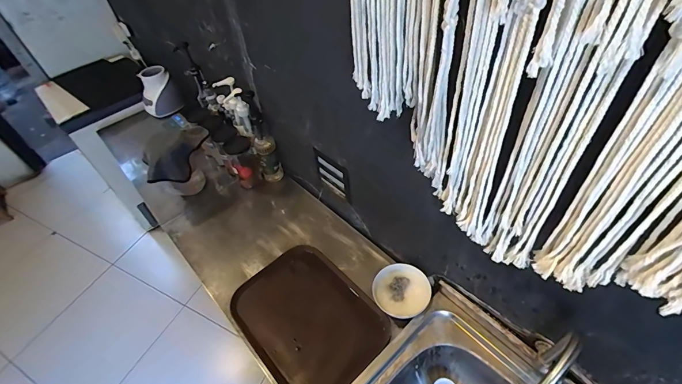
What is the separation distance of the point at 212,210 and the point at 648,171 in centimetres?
121.2

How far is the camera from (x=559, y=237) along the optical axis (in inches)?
18.24

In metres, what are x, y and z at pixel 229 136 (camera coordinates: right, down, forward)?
(-0.400, -0.199, 1.224)

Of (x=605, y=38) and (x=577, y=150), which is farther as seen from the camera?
(x=577, y=150)

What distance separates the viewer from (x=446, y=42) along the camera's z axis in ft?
1.353

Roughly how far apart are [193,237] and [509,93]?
3.436 ft

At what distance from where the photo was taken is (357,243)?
1103mm

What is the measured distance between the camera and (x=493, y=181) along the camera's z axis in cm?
48.3

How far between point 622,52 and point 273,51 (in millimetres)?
822

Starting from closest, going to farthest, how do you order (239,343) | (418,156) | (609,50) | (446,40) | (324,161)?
(609,50) < (446,40) < (418,156) < (324,161) < (239,343)

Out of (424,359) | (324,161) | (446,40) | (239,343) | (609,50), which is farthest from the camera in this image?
(239,343)

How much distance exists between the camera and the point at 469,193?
0.538 metres

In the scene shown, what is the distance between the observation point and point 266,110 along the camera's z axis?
1.112m

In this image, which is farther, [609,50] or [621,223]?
[621,223]

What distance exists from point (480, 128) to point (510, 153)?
5.1 cm

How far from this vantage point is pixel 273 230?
3.757ft

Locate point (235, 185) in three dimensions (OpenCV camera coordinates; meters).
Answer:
(-0.393, -0.022, 1.268)

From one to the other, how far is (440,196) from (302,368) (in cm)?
56.8

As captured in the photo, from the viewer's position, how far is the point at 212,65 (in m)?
1.220

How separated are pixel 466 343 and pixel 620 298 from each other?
390 millimetres

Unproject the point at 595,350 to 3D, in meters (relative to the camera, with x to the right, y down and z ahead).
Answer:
(0.451, 0.281, 0.604)

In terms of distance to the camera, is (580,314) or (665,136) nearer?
(665,136)

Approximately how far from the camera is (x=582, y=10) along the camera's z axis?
0.999 feet
